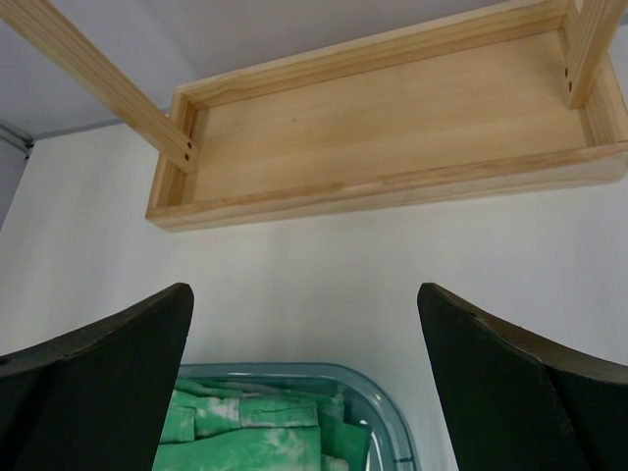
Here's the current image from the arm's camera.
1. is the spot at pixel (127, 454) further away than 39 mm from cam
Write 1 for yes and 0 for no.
1
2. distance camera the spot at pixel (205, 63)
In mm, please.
607
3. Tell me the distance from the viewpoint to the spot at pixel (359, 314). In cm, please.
43.5
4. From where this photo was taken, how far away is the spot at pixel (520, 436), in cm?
7.9
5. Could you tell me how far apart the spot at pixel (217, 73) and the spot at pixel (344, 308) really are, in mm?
438
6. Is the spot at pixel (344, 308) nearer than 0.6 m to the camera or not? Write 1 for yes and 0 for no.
1
